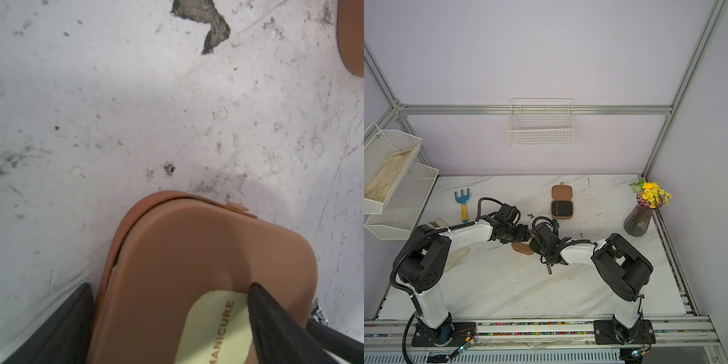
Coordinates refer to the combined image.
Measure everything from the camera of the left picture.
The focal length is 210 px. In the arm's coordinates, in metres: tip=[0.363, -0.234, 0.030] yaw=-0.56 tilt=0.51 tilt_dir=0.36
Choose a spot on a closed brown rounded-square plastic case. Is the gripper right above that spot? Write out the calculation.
Closed brown rounded-square plastic case: at (201, 267)
Spot straight below the gripper: (172, 295)
Offset right in the image ≈ 0.010 m
Offset up in the image ≈ 0.017 m
Image right, in the arm's axes = (cos(yaw), sin(yaw)) = (cos(-0.56), sin(-0.56)) = (0.847, -0.531)
Image up, in the arm's axes = (-sin(yaw), cos(yaw)) = (0.531, 0.847)
Move = offset right × image right + offset up × image up = 0.010 × (0.847, -0.531) + 0.017 × (0.531, 0.847) = (0.017, 0.009) m
New position = tip + move = (0.363, -0.234) + (0.017, 0.009) = (0.380, -0.225) m
Length of the move = √(0.017² + 0.009²) = 0.019 m
Lined up (within 0.02 m)? 0.019 < 0.02, so yes
